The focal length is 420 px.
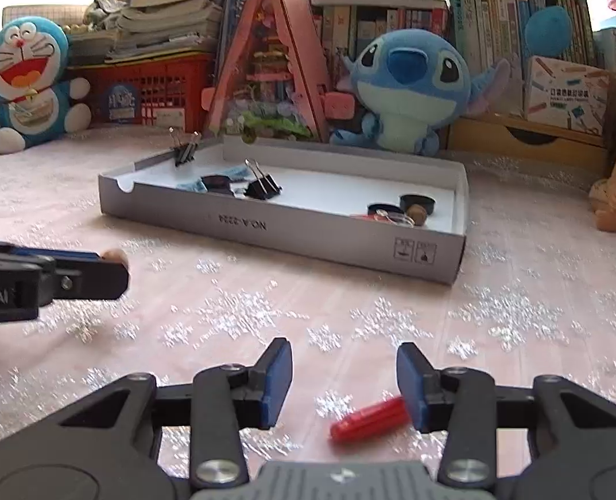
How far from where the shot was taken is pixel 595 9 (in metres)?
0.519

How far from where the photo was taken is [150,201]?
32.4 centimetres

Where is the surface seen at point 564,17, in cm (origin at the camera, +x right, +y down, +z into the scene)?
(35.2, -32.9, 45.5)

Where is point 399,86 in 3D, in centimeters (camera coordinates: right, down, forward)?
(10.3, -19.0, 46.3)

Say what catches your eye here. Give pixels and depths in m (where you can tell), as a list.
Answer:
- grey box tray [293, 237]: 0.293 m
- nut [115, 254]
- short red ribbed stick [370, 418]: 0.157 m

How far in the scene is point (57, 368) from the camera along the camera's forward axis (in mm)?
179

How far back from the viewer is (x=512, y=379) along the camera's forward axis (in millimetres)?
188

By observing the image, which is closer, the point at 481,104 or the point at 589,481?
the point at 589,481

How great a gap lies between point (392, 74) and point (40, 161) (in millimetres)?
512

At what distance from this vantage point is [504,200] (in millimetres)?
449

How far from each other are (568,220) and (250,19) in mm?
458

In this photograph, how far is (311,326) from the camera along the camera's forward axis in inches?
8.92

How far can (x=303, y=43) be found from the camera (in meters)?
0.512

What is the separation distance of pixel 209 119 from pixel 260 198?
0.242m

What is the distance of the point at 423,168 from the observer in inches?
18.35

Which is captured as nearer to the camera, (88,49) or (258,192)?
(258,192)

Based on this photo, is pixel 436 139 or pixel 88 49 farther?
pixel 88 49

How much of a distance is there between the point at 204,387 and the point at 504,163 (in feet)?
1.805
